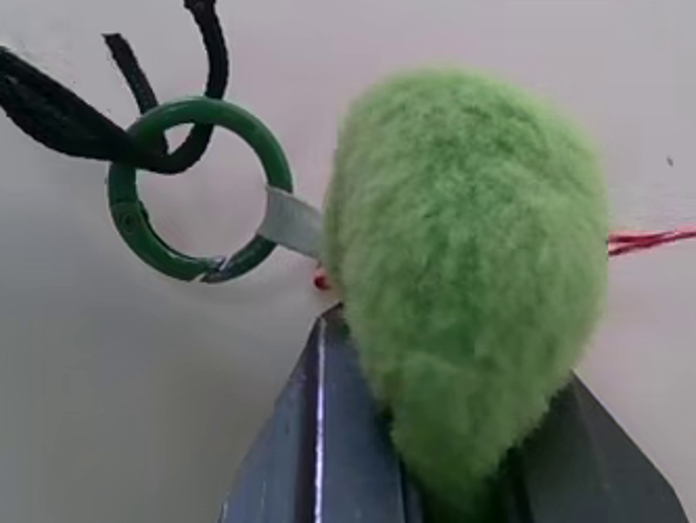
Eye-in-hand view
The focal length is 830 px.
> How far does the point at (538, 147) lie from the point of view of this shot?
about 7.2 cm
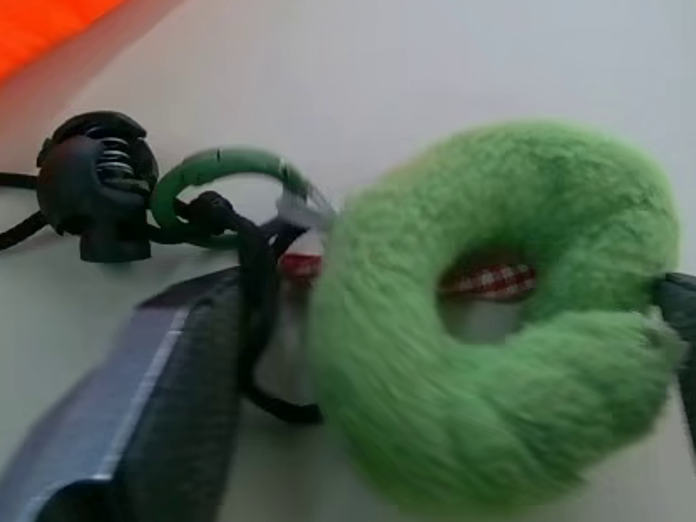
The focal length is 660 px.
> How far does the point at (552, 430) lie from the point of view of this shot?
about 7.7 cm
